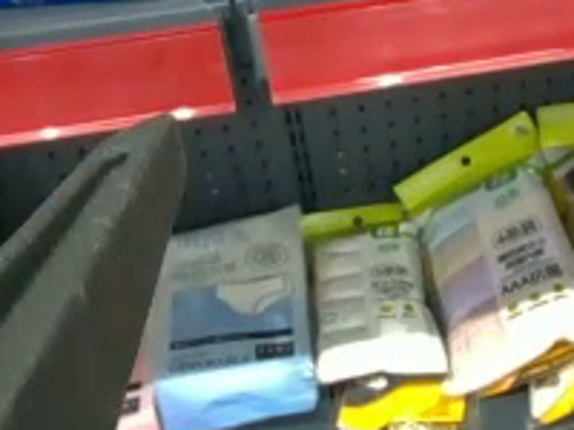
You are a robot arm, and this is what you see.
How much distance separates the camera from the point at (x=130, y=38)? 41.8cm
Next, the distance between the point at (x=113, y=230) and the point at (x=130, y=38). 32.2cm
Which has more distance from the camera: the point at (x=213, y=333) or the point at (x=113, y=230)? the point at (x=213, y=333)
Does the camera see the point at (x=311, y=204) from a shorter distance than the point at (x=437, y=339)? no
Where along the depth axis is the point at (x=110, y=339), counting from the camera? 10.8cm
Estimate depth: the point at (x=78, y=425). 9.9cm
